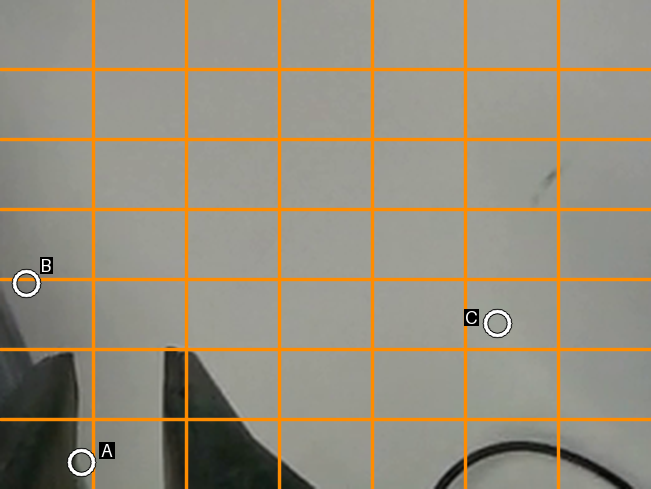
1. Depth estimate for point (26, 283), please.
41.2 centimetres
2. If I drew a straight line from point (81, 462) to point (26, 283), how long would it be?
9.2 centimetres
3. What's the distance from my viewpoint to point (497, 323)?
28.4 centimetres
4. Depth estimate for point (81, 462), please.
35.9 centimetres
